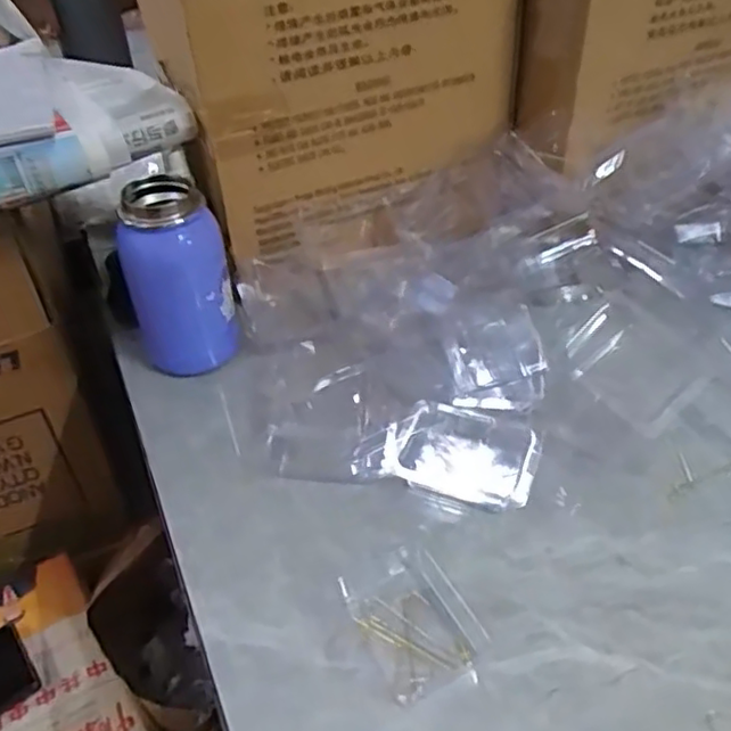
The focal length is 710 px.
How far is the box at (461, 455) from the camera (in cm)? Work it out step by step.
Opposite edges: (386, 433), (534, 475)
Real span: about 10.3 cm
Apparent span = sqrt((534 - 386)^2 + (475 - 433)^2) = 154 px
Distance from the camera = focal length * real span / apparent span = 710 * 10.3 / 154 = 47.5 cm
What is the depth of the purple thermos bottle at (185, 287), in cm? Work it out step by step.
Opposite edges: (152, 175), (202, 374)
Real span: about 15.1 cm
Apparent span = sqrt((202 - 152)^2 + (374 - 175)^2) = 205 px
Distance from the camera = focal length * real span / apparent span = 710 * 15.1 / 205 = 52.3 cm
